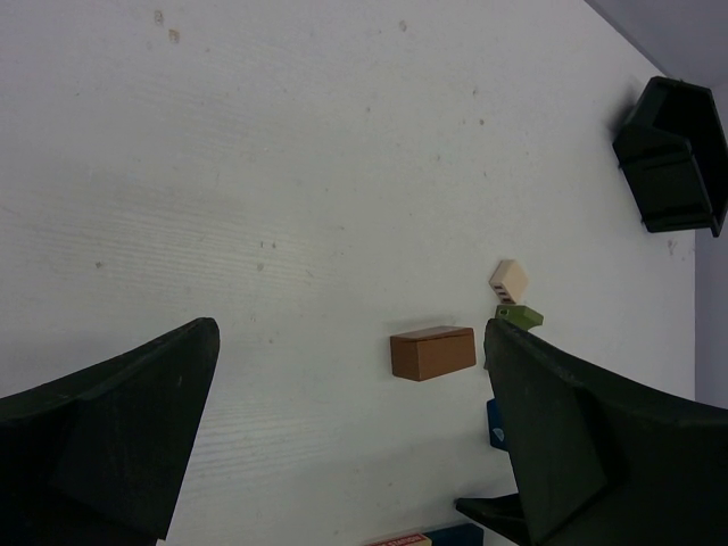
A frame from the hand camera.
### If this image were spun half a turn, would the gripper appear left of the small tan cube at pixel column 511, row 278?
no

### For 'the gripper does not have the small tan cube at pixel column 511, row 278 on its ___ side' to be accurate in the camera view, which word goes in the blank, right or left?
left

